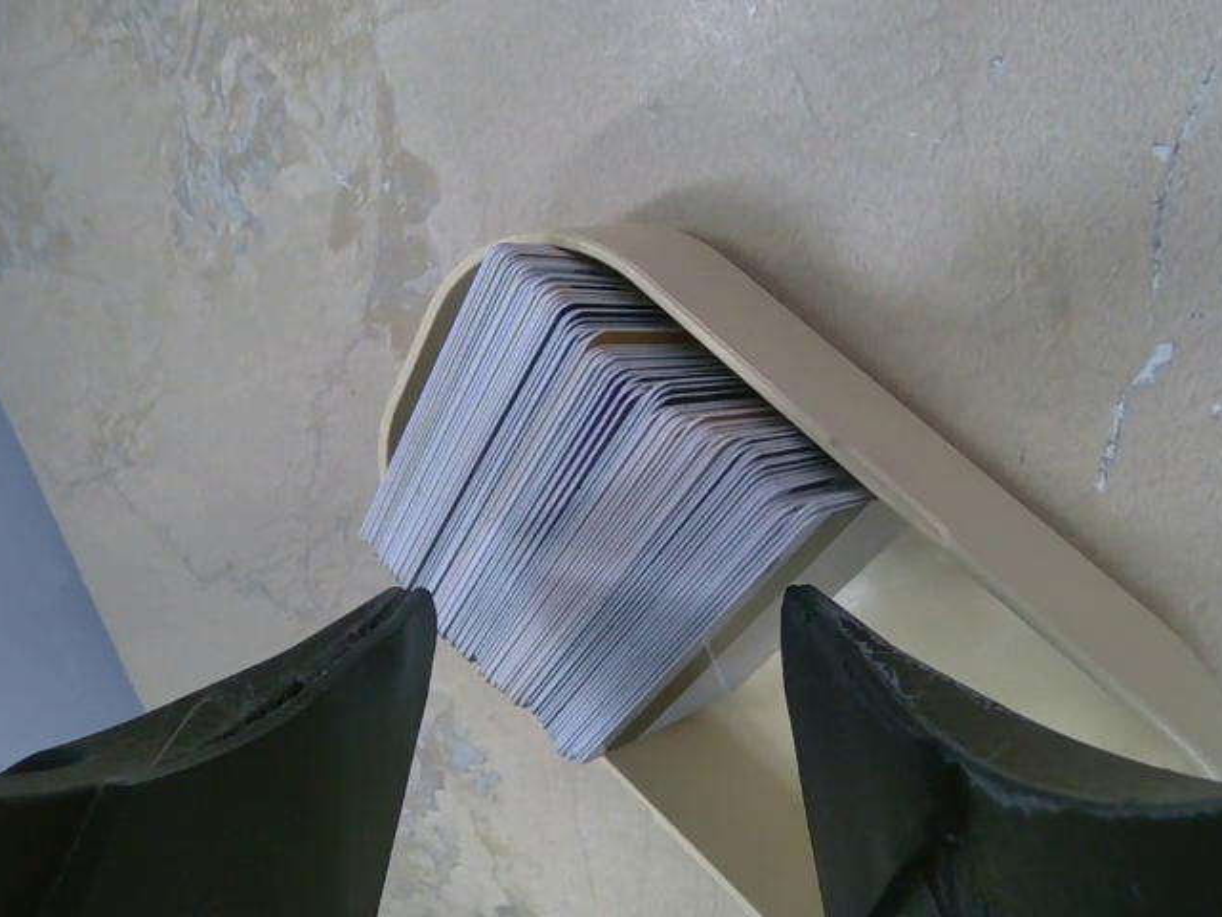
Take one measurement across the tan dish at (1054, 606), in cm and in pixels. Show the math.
Actual span ≈ 10.4 cm
Opposite edges: (632, 786), (932, 429)
Span in the image = √((932 − 632)² + (786 − 429)²) = 466 px
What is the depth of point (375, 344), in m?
0.246
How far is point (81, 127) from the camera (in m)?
0.285
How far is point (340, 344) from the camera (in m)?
0.254
